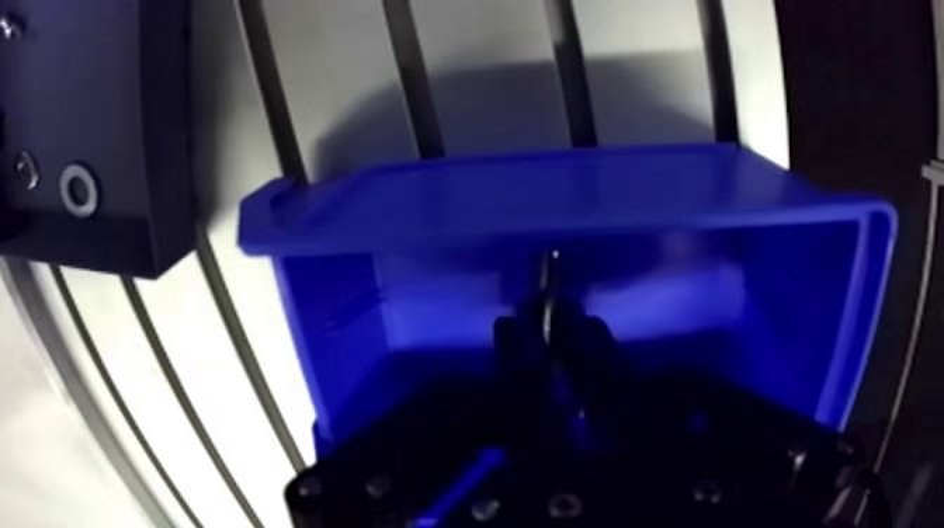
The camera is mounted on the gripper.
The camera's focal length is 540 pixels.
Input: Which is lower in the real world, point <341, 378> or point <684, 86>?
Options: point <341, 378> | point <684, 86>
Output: point <684, 86>
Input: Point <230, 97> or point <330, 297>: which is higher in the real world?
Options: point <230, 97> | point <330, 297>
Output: point <330, 297>
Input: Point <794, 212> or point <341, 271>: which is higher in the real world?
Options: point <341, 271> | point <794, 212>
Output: point <794, 212>
